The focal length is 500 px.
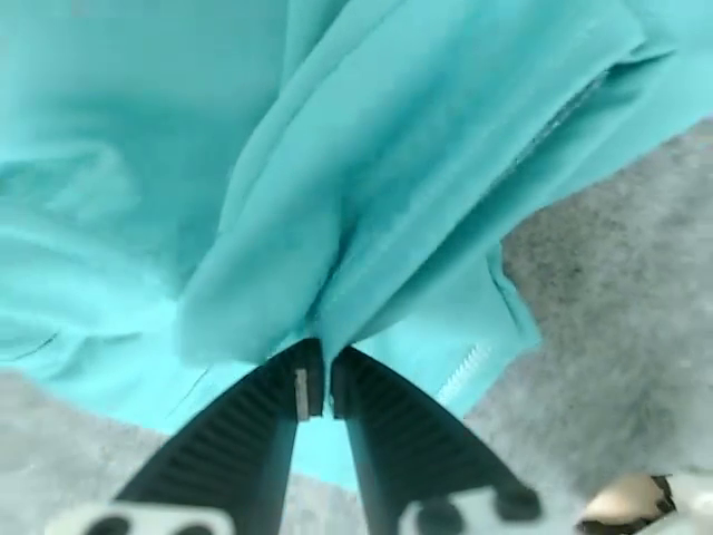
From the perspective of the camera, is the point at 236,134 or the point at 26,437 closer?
the point at 236,134

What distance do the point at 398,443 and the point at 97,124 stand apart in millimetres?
111

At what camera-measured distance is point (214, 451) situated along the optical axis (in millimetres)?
91

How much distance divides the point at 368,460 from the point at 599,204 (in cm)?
11.8

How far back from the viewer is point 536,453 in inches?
8.36

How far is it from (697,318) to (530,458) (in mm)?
86

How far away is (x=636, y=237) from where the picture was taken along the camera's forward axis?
0.557 feet

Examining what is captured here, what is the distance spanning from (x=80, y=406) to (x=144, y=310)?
0.211ft

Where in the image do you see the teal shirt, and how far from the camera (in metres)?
(368, 167), 0.133 metres

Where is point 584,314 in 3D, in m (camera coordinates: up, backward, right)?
(-0.017, -0.182, 0.083)

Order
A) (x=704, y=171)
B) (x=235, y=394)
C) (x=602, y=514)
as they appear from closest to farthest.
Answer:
(x=235, y=394) → (x=704, y=171) → (x=602, y=514)

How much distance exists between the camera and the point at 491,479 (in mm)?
83

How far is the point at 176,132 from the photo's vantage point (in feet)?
0.47

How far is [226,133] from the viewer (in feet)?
0.48

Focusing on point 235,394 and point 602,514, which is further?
point 602,514

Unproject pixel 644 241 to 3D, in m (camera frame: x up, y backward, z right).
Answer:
(0.009, -0.170, 0.098)

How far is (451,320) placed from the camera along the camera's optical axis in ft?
0.51

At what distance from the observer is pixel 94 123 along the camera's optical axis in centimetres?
13.4
